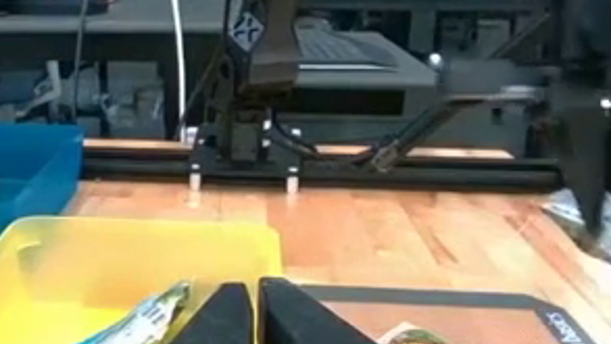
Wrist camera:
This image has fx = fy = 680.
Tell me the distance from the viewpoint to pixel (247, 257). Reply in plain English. It's about 476 mm away.
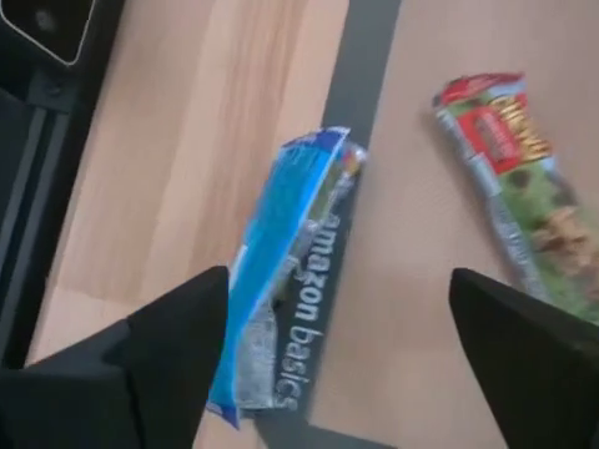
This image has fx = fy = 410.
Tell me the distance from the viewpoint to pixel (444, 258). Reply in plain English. It's about 202 mm away.
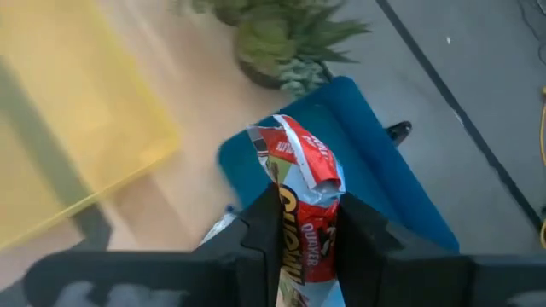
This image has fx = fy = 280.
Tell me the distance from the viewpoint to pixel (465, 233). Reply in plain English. It's about 1599 mm away.
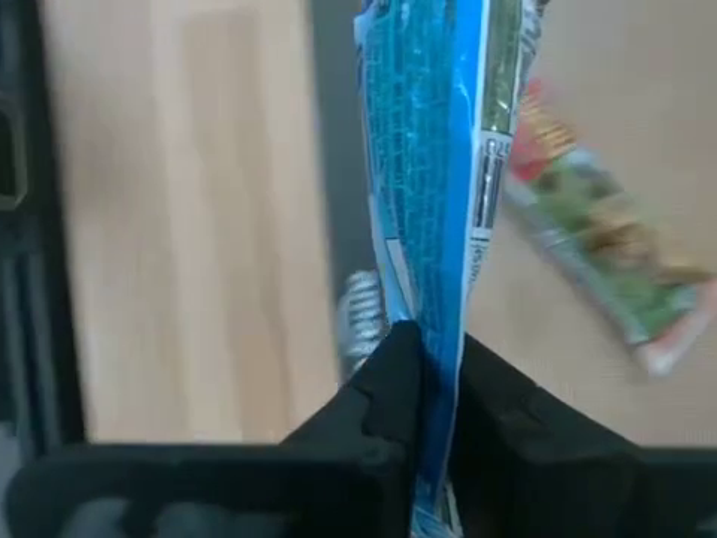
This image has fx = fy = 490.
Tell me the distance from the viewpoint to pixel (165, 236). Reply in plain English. It's about 221 mm away.
